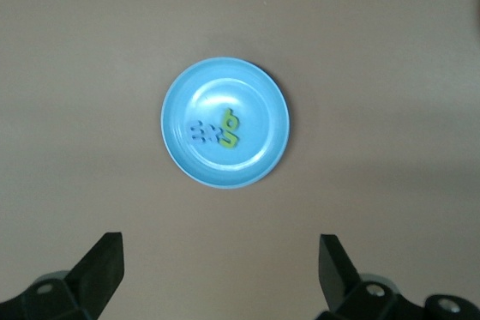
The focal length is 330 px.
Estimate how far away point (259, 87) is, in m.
0.504
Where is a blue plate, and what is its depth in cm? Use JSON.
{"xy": [225, 114], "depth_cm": 52.1}
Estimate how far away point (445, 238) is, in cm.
49.3
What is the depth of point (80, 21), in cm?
55.7
